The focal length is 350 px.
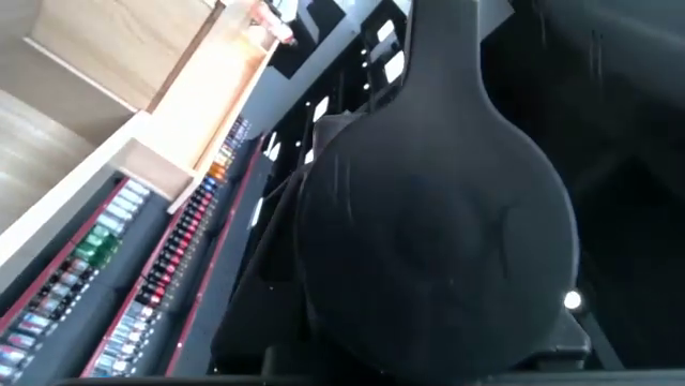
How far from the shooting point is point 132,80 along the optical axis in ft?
2.339

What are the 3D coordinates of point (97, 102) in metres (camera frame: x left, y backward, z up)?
(0.510, -0.723, 0.188)

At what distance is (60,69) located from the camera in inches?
26.71

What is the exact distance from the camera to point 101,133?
75.9cm

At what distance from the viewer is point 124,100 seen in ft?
2.411

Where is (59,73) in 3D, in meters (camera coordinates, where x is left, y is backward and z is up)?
(0.559, -0.683, 0.235)

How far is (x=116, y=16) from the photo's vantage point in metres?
0.644

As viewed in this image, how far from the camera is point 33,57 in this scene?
0.662m

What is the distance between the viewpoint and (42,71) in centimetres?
67.7

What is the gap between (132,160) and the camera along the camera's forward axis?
82.7 centimetres

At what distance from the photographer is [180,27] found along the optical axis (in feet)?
2.177

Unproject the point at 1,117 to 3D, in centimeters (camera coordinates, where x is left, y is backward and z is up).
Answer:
(65.0, -66.0, 14.3)
